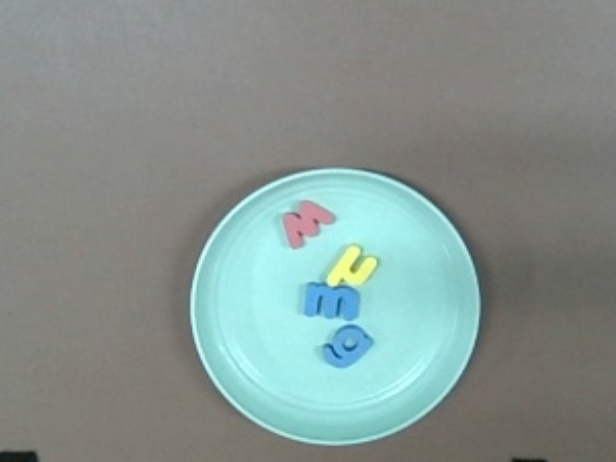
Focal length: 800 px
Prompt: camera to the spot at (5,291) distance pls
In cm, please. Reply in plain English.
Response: From where the picture was taken, the spot at (5,291) is about 57.7 cm away.

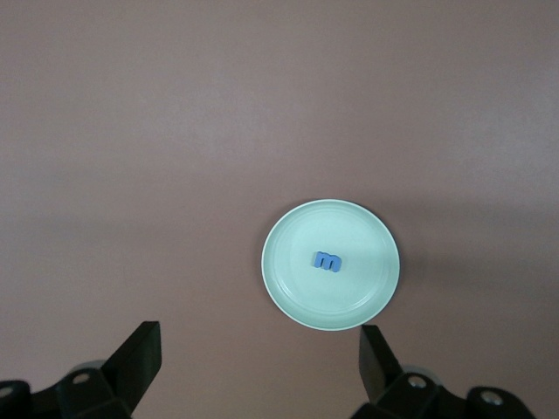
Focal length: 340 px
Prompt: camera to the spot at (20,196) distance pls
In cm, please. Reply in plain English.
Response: From where the picture was taken, the spot at (20,196) is about 57.2 cm away.

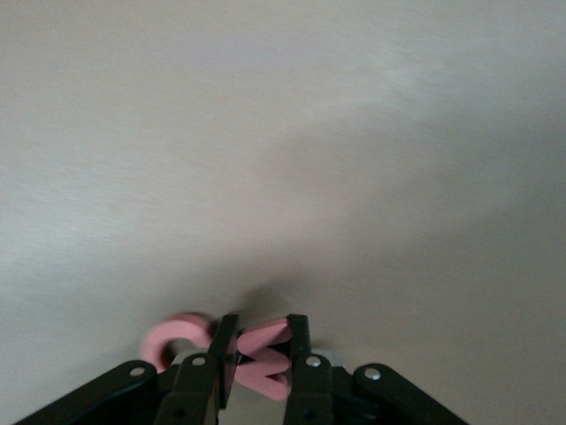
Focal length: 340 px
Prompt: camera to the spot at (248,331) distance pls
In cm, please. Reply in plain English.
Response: From where the picture was taken, the spot at (248,331) is about 14.7 cm away.

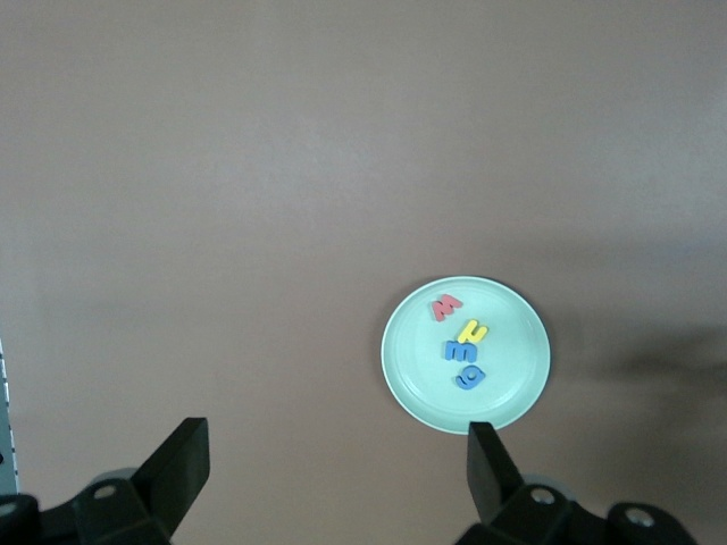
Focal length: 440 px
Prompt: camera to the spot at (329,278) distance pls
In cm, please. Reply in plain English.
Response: From where the picture was taken, the spot at (329,278) is about 57.0 cm away.

